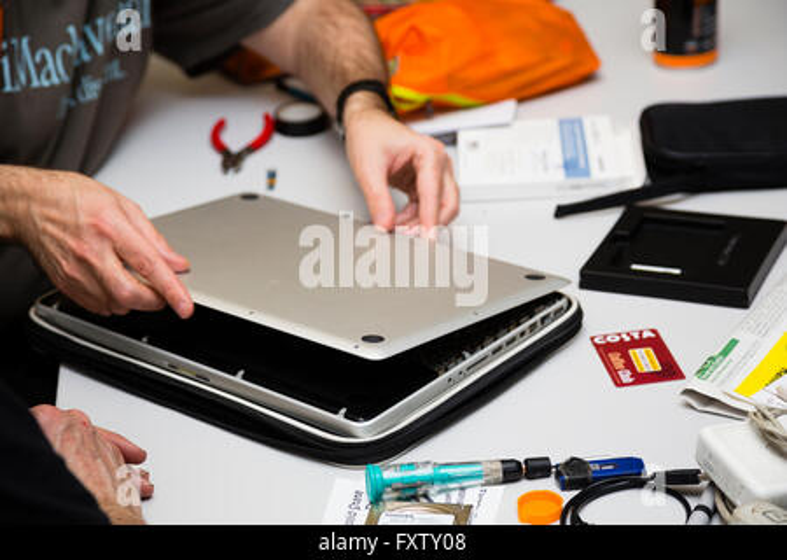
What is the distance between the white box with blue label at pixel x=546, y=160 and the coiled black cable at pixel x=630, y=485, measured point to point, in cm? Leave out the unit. 55.5
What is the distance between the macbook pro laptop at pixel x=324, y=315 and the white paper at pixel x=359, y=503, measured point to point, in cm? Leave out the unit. 15.3
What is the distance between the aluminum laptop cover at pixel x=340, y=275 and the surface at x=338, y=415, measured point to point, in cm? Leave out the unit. 14.7
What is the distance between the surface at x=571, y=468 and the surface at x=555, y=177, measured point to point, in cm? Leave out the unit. 49.6
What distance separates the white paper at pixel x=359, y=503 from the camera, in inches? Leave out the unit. 41.9
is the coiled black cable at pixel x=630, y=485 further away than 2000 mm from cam no
